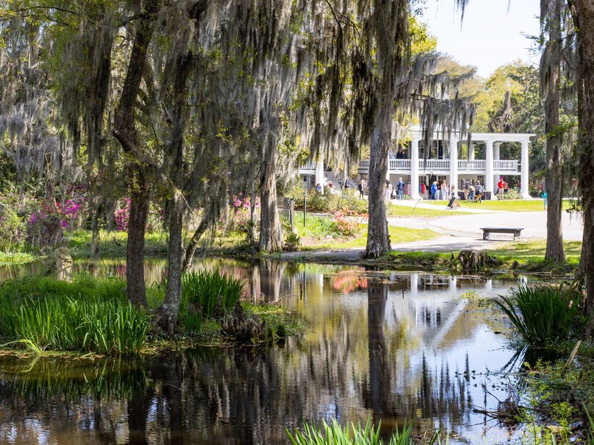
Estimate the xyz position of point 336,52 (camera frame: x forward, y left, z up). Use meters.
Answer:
(12.48, -0.61, 2.65)

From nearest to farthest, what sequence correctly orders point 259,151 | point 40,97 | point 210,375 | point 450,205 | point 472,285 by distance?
point 210,375
point 259,151
point 472,285
point 40,97
point 450,205

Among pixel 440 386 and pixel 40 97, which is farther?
pixel 40 97

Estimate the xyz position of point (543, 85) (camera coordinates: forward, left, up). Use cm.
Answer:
(1343, -410, 228)

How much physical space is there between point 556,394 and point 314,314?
21.9 ft

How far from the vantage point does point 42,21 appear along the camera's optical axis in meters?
11.9

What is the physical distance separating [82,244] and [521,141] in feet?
103

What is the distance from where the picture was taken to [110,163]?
11290 mm

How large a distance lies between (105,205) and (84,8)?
2.71 m

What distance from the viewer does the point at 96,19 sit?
1087 cm

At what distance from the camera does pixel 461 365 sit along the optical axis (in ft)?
34.4

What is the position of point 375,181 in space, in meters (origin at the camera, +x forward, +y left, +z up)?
(22.79, -2.23, 1.15)

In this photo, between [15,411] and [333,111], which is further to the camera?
[333,111]

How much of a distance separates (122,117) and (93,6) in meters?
1.59

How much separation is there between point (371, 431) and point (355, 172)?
10753 mm

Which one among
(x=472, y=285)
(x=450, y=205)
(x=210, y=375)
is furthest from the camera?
(x=450, y=205)

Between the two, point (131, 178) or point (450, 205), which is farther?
point (450, 205)

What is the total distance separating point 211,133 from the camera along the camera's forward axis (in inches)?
440

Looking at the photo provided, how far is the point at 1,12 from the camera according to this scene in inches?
476

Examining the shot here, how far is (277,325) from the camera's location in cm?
1274

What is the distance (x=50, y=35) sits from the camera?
39.5 ft

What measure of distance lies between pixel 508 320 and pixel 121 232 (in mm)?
17293

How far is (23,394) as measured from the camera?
906 centimetres
